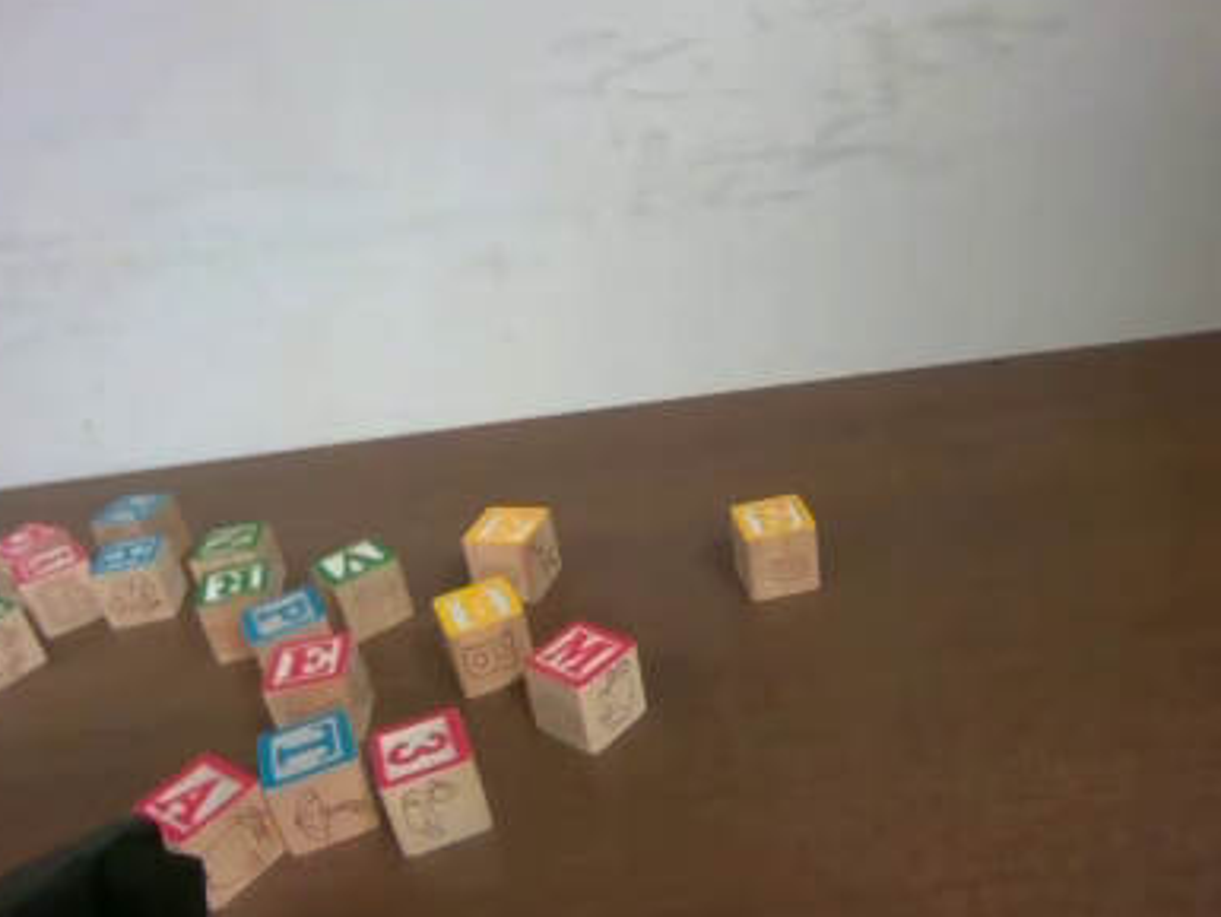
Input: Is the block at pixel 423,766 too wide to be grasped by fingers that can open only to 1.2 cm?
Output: yep
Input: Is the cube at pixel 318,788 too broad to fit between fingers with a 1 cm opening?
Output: yep
